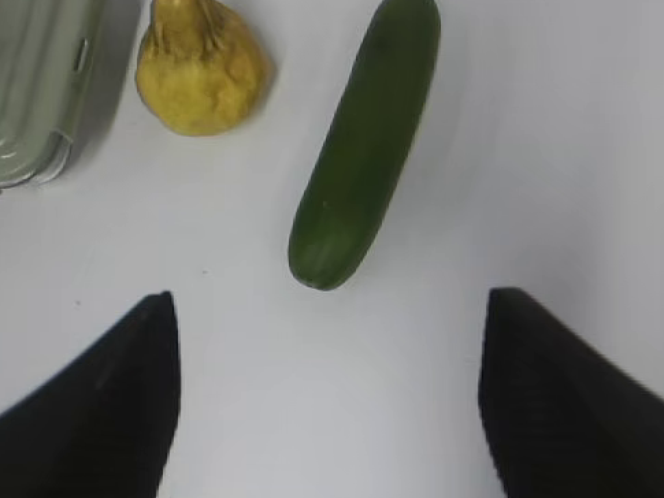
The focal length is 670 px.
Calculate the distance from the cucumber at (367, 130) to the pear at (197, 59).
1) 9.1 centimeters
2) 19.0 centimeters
1
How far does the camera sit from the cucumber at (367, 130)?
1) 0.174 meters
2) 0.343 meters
2
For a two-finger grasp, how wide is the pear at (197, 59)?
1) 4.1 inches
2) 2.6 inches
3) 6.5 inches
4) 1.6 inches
2
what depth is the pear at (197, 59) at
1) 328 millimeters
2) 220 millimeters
1
